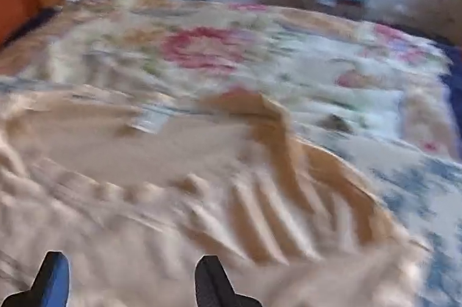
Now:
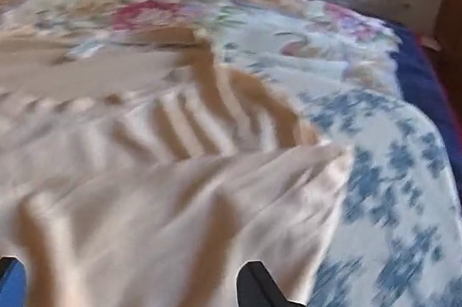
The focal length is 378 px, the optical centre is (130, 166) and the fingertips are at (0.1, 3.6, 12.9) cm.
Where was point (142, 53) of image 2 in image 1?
[211, 124]
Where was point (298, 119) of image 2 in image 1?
[374, 206]
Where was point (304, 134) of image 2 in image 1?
[381, 223]
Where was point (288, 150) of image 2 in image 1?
[368, 250]
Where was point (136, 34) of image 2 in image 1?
[201, 94]
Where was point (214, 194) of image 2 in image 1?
out of view
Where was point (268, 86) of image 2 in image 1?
[345, 168]
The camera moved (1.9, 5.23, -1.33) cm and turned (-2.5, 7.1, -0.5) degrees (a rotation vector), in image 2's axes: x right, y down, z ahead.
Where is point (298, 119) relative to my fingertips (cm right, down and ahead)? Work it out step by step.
In image 1: (374, 206)
Lens distortion: too large to triangulate
Depth by eye ≈ 23.7 cm
Right of the camera ≈ 11.4 cm
Down from the camera ≈ -3.2 cm
Offset = (right, down, depth) - fingertips = (11.4, -3.2, 23.7) - (0.1, 3.6, 12.9) = (11.3, -6.8, 10.8) cm
If I closed now, would that point be between the fingertips? no
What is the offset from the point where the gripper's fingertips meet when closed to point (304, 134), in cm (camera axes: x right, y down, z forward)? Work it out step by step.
In image 1: (381, 223)
Lens distortion: too large to triangulate
Depth by eye ≈ 22.9 cm
Right of the camera ≈ 11.4 cm
Down from the camera ≈ -2.1 cm
Offset = (right, down, depth) - fingertips = (11.4, -2.1, 22.9) - (0.1, 3.6, 12.9) = (11.3, -5.7, 10.0) cm
If I closed now, would that point be between the fingertips? no
